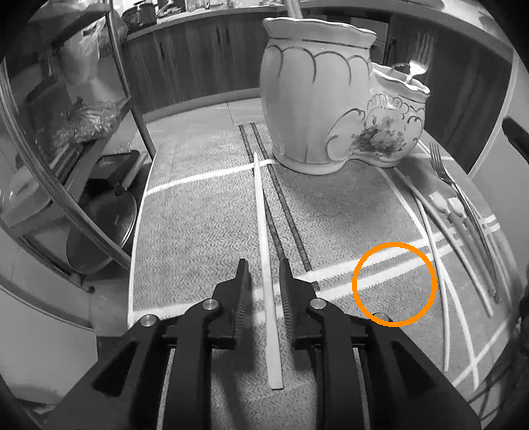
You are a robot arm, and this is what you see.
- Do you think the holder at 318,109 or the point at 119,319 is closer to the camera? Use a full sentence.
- Of the two, the holder at 318,109 and the point at 119,319, the one nearest the camera is the holder at 318,109.
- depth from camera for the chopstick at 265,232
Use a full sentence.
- The camera is separated from the chopstick at 265,232 by 145 mm.
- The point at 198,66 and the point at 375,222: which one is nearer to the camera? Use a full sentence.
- For the point at 198,66 versus the point at 375,222, closer to the camera is the point at 375,222.
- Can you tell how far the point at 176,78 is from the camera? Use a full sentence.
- From the lens, the point at 176,78 is about 1121 mm away.
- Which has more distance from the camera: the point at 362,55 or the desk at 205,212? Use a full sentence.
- Comparing the desk at 205,212 with the point at 362,55, the object at greater depth is the desk at 205,212.
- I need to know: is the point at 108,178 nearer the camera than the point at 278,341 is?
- nope
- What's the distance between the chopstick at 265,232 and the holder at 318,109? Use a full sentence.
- From the chopstick at 265,232 to the holder at 318,109 it is 93 mm.
